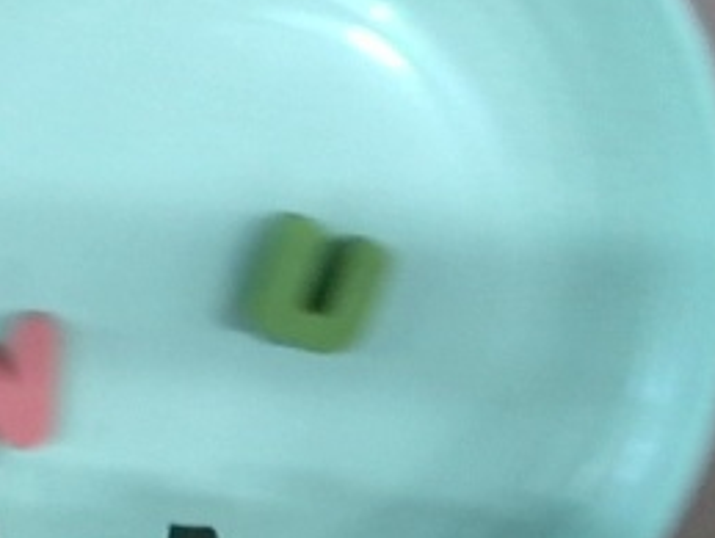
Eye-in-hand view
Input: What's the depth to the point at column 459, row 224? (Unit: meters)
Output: The point at column 459, row 224 sits about 0.219 m away.
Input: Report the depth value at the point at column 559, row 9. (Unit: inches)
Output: Somewhere near 8.0 in.
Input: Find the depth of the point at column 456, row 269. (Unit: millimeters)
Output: 221 mm.
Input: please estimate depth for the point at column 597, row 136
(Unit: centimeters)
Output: Looks like 21.5 cm.
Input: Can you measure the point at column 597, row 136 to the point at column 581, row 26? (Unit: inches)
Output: 0.9 in
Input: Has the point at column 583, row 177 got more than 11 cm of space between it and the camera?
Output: yes
